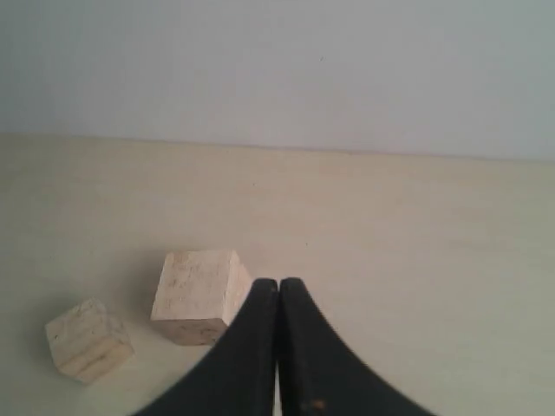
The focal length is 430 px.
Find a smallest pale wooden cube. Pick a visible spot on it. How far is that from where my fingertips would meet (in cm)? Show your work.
Where the fingertips would meet: pixel (274, 304), depth ≈ 12.0 cm
Smallest pale wooden cube: pixel (89, 342), depth ≈ 43.5 cm
Ahead = object depth − fingertip depth = 43.5 − 12.0 = 31.5 cm
Right of the fingertips ≈ -18.7 cm
Down from the fingertips ≈ 12.1 cm
Total distance = √(ahead² + right² + down²) = √(31.5² + (-18.7)² + 12.1²) = 38.6 cm
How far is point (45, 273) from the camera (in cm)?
60.2
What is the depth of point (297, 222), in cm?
56.7
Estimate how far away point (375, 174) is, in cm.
59.4
